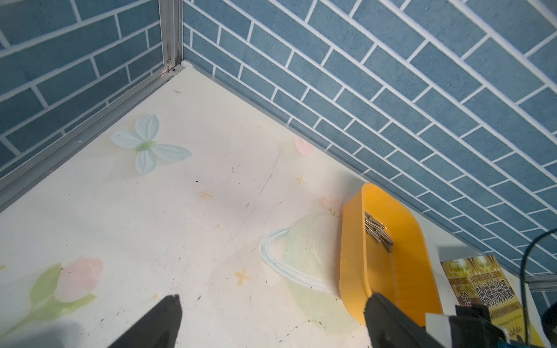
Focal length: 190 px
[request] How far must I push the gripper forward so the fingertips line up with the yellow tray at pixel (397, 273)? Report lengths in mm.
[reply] 225mm
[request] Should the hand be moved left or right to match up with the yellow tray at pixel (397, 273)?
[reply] right
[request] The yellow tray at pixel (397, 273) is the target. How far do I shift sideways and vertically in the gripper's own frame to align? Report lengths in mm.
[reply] 263mm to the right and 249mm down
